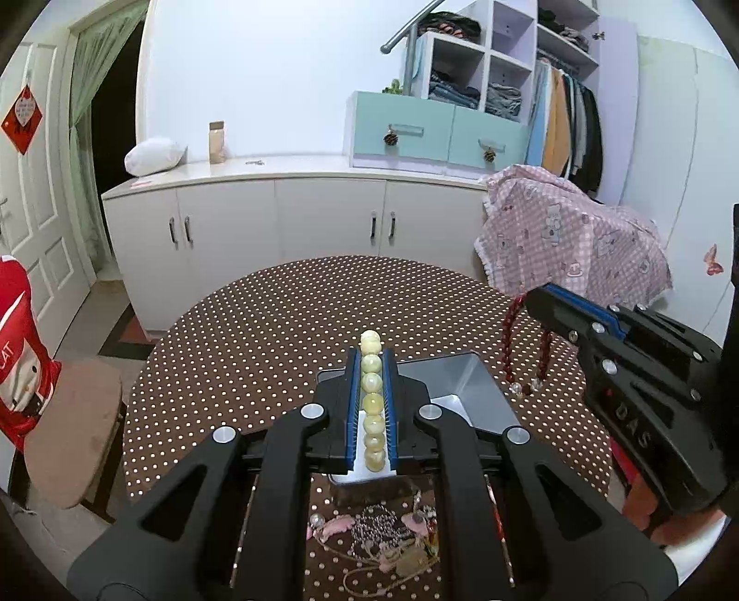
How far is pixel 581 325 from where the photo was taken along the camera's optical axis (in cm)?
10.9

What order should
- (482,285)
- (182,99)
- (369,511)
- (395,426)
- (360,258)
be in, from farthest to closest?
1. (182,99)
2. (360,258)
3. (482,285)
4. (369,511)
5. (395,426)

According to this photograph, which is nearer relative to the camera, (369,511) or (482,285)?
(369,511)

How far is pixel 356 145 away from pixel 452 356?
2.941 ft

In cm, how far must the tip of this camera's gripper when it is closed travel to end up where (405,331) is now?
23.1

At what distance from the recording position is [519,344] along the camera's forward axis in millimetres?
346

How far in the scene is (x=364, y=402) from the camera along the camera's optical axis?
0.372 ft

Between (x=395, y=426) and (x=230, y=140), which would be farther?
(x=230, y=140)

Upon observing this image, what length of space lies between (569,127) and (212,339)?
142.0 cm

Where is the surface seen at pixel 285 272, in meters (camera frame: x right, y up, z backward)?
(-0.139, 0.021, -0.447)

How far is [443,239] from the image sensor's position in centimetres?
107.6

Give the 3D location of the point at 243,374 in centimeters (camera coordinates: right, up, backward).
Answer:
(-13.5, -9.3, -27.0)

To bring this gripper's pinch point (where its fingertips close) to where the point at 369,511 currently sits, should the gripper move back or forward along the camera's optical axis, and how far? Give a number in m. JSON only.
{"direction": "forward", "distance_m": 0.037}

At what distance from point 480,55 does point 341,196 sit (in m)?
0.841

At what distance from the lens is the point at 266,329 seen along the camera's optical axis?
0.332m

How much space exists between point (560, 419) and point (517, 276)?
31.97 inches

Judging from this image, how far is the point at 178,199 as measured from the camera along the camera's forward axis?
2.656ft

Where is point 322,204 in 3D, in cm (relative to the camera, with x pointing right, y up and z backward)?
(-16.4, 27.5, -93.0)

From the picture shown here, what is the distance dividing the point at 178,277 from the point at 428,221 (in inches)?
39.75

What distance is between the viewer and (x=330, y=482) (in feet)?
0.453

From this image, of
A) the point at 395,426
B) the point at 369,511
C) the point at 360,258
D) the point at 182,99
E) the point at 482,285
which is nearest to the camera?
the point at 395,426

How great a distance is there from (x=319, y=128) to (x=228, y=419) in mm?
1291

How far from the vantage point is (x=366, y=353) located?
0.418ft

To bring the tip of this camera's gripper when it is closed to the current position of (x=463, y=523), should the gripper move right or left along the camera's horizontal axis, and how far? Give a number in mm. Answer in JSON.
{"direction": "right", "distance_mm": 18}

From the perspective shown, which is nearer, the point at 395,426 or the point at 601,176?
the point at 395,426

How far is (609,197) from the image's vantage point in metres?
1.007

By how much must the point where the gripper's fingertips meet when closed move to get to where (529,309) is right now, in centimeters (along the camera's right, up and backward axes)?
(8.8, 2.2, -1.2)
